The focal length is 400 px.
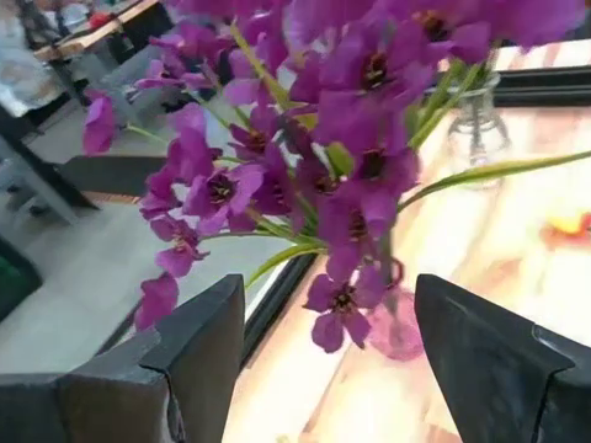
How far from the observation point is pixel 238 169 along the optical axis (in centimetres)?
14.1

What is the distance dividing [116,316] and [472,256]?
178.1 centimetres

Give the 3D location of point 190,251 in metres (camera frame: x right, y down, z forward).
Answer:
(-0.048, 0.014, 0.182)

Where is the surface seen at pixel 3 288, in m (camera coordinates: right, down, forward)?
(-1.577, 0.362, 2.115)

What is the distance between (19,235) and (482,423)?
3.354 metres

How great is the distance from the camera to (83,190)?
2942 millimetres

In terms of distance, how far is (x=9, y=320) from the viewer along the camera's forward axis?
6.906ft

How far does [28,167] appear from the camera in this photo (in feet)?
7.762

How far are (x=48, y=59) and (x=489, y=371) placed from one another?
3.639 meters

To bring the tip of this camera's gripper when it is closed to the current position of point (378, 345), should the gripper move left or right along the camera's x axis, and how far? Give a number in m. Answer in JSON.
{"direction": "right", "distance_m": 0.065}

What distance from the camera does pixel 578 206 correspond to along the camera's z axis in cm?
43.0

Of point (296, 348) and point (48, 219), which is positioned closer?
point (296, 348)

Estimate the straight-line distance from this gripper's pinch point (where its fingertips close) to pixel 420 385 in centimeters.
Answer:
29.6

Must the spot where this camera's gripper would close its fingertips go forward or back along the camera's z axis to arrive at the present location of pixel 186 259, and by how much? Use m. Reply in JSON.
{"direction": "forward", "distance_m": 0.071}

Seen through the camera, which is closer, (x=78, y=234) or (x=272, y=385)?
(x=272, y=385)

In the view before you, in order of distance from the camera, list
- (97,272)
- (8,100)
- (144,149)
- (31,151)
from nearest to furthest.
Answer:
(97,272) → (31,151) → (144,149) → (8,100)

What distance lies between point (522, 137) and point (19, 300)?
252.4 centimetres

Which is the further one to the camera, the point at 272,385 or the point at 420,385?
the point at 272,385

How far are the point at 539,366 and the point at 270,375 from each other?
1.273 feet

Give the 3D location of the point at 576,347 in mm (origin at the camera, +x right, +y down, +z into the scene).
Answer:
(47, 21, 66)

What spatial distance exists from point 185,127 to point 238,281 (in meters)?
0.083

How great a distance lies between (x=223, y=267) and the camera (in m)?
1.830

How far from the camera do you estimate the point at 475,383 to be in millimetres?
77

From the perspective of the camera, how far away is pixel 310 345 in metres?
0.425

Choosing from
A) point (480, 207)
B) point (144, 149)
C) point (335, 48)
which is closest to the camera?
point (335, 48)

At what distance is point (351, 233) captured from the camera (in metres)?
0.147

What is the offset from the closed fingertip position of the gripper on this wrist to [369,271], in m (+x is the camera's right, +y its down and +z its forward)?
(0.018, -0.002, 0.037)
